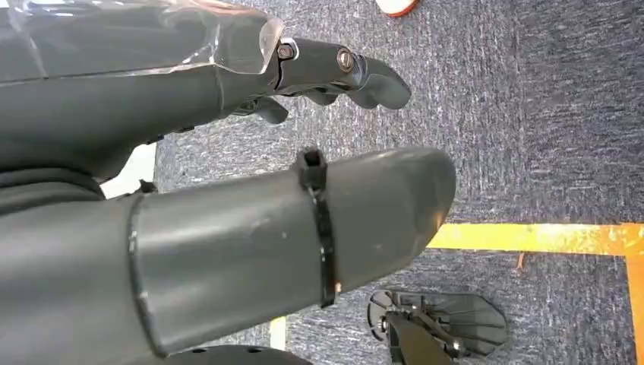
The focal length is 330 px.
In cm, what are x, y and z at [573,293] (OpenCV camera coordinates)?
(36.6, 16.3, 47.8)

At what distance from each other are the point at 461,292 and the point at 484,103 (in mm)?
335

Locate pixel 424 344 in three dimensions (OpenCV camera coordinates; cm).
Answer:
(10.3, 17.2, 34.6)

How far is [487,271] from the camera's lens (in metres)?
0.540

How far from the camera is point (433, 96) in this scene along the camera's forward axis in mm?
628

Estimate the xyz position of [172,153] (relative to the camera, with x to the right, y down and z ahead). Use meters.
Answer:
(-0.500, -0.098, 1.046)

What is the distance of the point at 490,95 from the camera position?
1.877 ft

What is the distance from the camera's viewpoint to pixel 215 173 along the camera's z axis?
3.051ft

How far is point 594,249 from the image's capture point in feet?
1.549

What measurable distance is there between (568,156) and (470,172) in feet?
0.474

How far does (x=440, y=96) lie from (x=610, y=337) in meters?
0.454

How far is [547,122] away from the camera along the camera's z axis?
1.714 ft

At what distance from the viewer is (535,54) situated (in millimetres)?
543

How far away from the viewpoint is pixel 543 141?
20.56 inches

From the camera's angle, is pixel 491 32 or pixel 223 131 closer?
pixel 491 32

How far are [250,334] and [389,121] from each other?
603 millimetres

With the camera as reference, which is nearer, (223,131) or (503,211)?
(503,211)

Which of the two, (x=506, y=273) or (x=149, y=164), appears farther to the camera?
(x=149, y=164)

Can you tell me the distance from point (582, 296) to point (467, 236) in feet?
0.577

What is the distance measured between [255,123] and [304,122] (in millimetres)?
164

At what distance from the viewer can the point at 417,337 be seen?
1.202 feet
